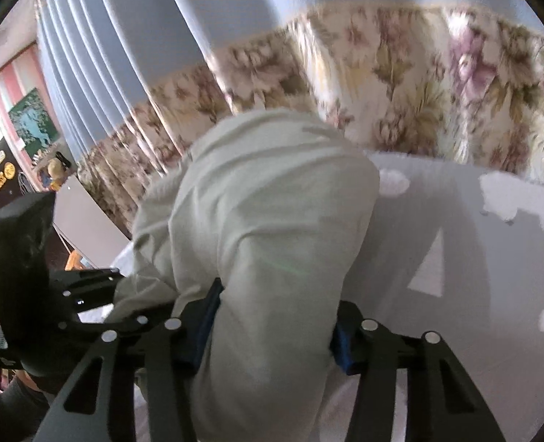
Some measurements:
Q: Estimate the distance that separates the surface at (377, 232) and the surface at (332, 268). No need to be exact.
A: 6 inches.
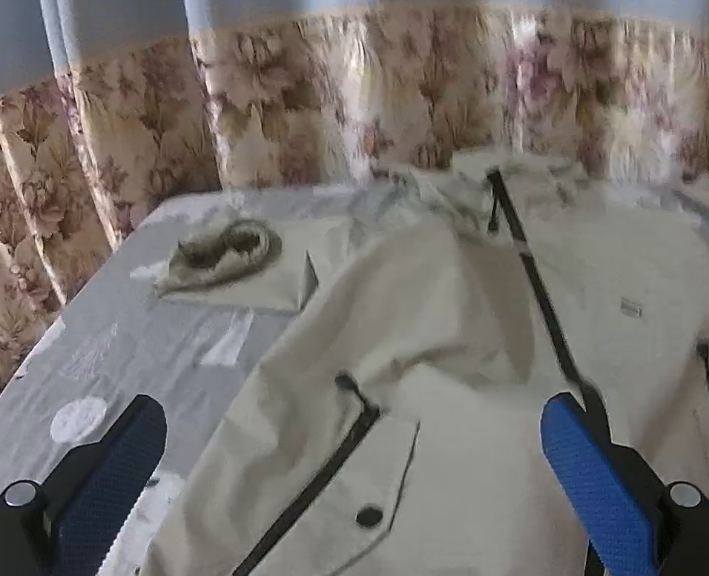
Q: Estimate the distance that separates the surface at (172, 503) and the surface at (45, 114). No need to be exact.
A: 29 inches.
